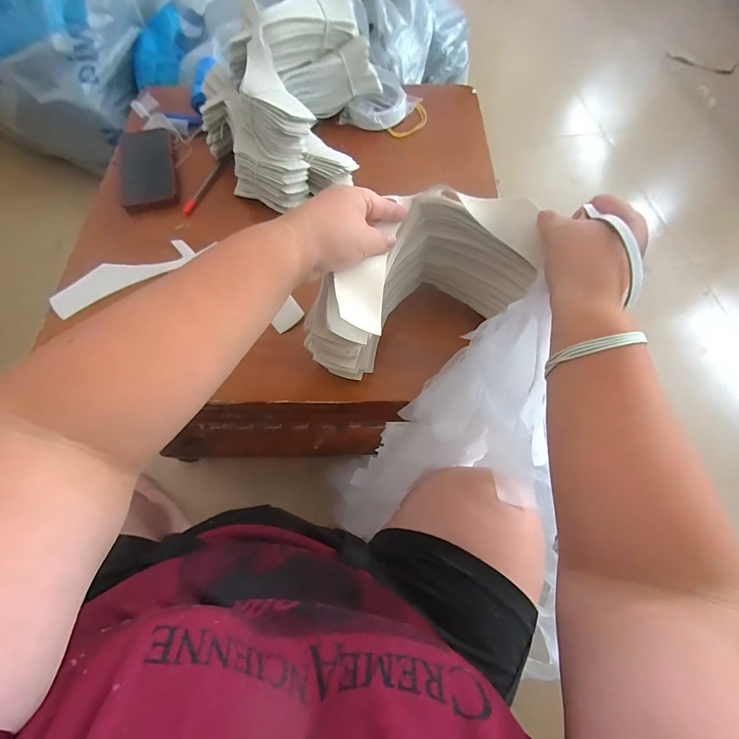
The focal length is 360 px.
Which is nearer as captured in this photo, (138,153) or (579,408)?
(579,408)

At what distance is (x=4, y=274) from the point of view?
3.696 ft

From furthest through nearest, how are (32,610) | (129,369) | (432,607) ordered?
1. (432,607)
2. (129,369)
3. (32,610)

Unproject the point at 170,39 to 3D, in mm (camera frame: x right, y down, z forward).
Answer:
(-515, -855, 945)

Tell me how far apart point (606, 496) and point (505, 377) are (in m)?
0.150

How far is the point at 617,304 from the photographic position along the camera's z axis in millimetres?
292

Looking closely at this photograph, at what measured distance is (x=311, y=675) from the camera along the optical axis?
0.700ft

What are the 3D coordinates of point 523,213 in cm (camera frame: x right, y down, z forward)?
(15.4, -15.7, 36.5)

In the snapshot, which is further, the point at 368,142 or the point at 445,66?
the point at 445,66

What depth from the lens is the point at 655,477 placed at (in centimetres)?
23.0

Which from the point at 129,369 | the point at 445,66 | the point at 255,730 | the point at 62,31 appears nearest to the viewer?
the point at 255,730

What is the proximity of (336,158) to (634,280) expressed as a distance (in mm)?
422

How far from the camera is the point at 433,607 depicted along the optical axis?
35.4cm

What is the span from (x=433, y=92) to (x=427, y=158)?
173 mm

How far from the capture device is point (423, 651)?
22.3cm

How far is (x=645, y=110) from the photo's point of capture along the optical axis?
1.531m

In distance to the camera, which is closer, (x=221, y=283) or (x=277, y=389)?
(x=221, y=283)

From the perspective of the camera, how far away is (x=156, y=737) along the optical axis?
15.0 cm

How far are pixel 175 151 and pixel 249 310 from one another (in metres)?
0.508

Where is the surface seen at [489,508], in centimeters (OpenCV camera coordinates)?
(13.0, 15.1, 39.5)

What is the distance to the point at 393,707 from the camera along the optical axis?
0.190 metres

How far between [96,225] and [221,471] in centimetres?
55.8

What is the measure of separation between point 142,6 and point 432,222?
130.6 cm
